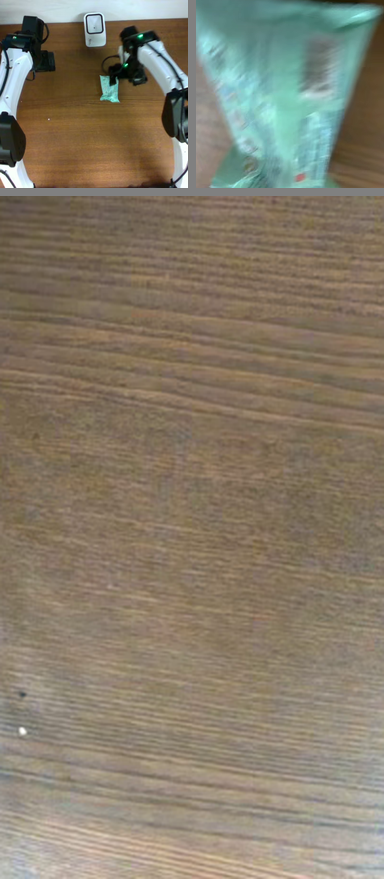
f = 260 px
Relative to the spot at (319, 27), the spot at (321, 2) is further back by 3.3 centimetres.
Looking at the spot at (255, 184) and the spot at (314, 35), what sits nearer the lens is the spot at (314, 35).
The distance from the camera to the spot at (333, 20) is 9.4 centimetres.
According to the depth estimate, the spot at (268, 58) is 10.3 centimetres from the camera.
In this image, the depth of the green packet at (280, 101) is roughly 11.0 centimetres.
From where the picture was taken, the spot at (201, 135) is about 20.5 centimetres away.
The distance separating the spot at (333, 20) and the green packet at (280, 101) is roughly 3.9 centimetres.
